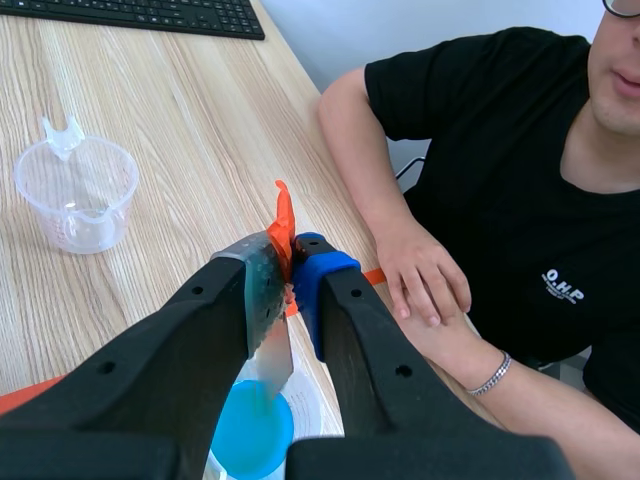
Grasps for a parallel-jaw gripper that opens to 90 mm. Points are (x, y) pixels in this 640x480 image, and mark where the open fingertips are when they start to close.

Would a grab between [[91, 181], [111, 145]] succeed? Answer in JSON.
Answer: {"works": true}

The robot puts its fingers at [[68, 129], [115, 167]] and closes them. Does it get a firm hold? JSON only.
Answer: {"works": false, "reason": "finger_hits_object"}

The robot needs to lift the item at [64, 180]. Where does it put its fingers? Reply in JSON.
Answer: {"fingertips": [[22, 235], [64, 209]]}

